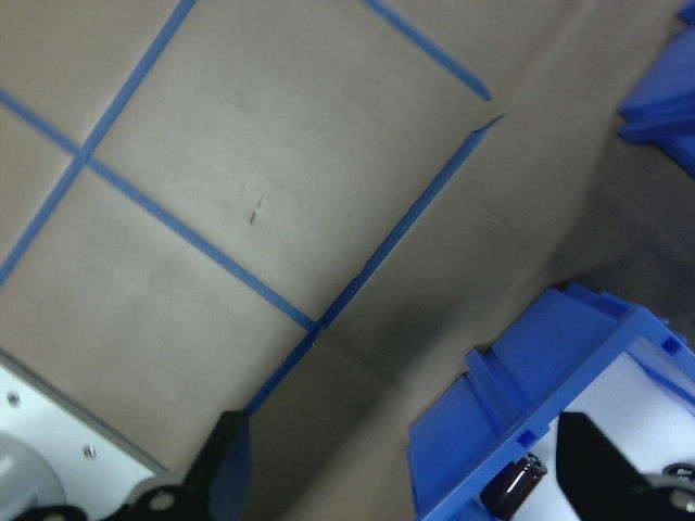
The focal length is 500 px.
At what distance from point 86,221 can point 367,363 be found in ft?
0.858

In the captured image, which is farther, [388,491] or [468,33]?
[388,491]

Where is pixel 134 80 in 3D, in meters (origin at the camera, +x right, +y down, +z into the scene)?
(-0.172, -0.142, 0.396)

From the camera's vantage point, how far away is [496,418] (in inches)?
12.86

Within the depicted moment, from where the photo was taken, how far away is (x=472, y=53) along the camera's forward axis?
389mm

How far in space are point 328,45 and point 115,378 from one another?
13.02 inches

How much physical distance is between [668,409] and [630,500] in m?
0.375

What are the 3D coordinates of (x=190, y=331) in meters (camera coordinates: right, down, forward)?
(-0.137, 0.060, 0.427)

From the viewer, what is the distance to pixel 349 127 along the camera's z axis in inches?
15.71

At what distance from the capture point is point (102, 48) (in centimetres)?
39.2

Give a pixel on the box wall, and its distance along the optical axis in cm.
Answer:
(521,392), 32.9 cm

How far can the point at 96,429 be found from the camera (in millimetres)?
437

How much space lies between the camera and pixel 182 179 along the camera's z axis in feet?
1.336

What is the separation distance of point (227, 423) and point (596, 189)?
0.369m

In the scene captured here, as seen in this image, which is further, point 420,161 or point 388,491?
point 388,491

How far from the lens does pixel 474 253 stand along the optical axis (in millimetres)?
413

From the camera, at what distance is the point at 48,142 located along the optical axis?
404 millimetres
